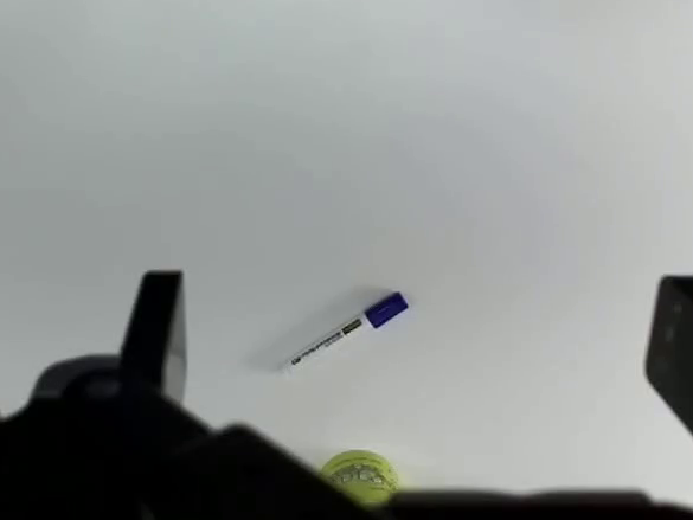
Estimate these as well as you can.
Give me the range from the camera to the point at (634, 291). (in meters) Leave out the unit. 0.830
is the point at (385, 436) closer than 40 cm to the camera no
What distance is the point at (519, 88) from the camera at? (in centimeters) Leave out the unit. 77.5
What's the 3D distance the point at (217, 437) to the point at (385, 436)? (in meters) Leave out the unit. 0.769
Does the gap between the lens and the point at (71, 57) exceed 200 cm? no
